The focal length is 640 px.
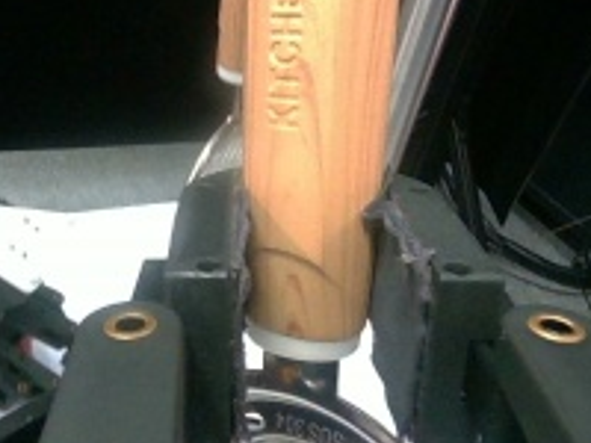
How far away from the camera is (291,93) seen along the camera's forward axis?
3.62 inches

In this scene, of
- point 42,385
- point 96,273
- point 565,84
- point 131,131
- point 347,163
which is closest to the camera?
point 347,163

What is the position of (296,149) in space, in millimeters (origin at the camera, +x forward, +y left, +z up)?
(93, 0, 11)

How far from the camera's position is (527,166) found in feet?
4.91

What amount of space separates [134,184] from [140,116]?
17.6 cm

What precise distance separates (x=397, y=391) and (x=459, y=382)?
0.01 m

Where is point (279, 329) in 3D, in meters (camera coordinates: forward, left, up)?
(0.101, 0.003, -0.017)

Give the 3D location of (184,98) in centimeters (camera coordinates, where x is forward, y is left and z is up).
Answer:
(158.4, 28.0, 30.8)

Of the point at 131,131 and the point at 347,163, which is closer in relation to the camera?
the point at 347,163

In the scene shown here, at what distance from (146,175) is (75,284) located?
1.10 m

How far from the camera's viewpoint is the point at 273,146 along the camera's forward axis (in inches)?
3.70

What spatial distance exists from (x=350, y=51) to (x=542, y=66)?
1441mm

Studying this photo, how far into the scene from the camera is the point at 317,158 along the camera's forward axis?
0.09 metres

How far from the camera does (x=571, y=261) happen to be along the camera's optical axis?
1.72m

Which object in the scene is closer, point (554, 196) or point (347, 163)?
point (347, 163)

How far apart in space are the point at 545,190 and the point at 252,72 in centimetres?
172.3

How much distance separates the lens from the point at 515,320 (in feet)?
0.25

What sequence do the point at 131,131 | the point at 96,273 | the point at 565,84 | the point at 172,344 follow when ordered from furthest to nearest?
the point at 131,131 → the point at 565,84 → the point at 96,273 → the point at 172,344

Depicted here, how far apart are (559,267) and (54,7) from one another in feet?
4.41

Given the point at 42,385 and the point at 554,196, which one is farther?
the point at 554,196

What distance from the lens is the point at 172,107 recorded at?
1585mm

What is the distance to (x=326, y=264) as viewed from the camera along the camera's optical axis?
0.10 metres

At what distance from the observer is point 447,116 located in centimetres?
159.0
